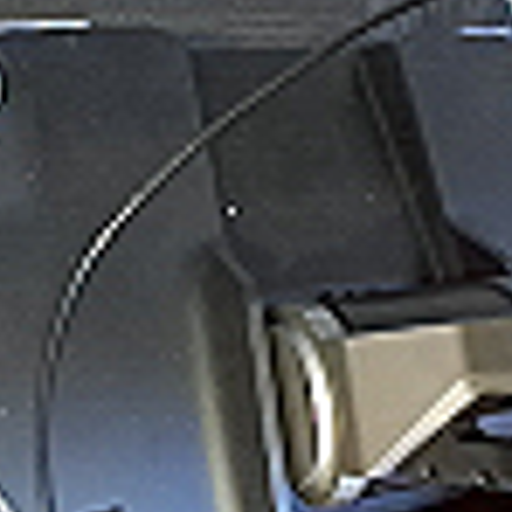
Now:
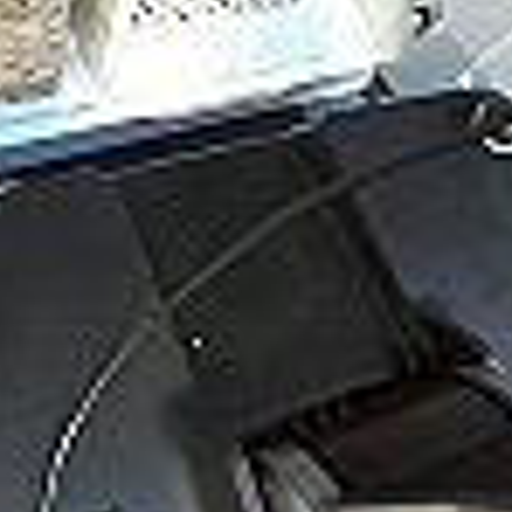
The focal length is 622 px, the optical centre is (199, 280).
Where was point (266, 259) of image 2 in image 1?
[316, 153]
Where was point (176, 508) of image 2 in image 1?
[185, 342]
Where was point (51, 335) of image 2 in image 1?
[100, 163]
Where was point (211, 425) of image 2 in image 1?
[233, 275]
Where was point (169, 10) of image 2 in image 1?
out of view
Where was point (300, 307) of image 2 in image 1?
[340, 203]
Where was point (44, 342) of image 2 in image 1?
[92, 168]
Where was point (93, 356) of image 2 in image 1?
[135, 191]
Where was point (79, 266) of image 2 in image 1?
[138, 109]
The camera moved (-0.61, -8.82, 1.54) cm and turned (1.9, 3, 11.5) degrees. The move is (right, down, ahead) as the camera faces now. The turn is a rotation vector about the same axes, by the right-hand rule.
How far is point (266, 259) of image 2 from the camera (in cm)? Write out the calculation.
Match in image 1: (316, 153)
Lens distortion: small
Corrected for the turn = (316, 153) rotated by (-1.9, -3, -11.5) degrees = (257, 158)
Parallax in y = 158 - 259 = -101 px
Pixels from centre = 158 - 280 = -122 px
Depth = (focal length × move down - pixels from centre × move ahead) / parallax = (622 × (-8.82) - (-122) × 1.54) / (-101) = (-5486.04 - (-187.88)) / (-101) = -5298.16 / (-101) = 52.5 cm
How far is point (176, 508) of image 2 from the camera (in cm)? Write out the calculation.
Match in image 1: (185, 342)
Lens distortion: small
Corrected for the turn = (185, 342) rotated by (-1.9, -3, -11.5) degrees = (167, 368)
Parallax in y = 368 - 508 = -140 px
Pixels from centre = 368 - 280 = 88 px
Depth = (focal length × move down - pixels from centre × move ahead) / parallax = (622 × (-8.82) - 88 × 1.54) / (-140) = (-5486.04 - 135.52) / (-140) = -5621.56 / (-140) = 40.2 cm
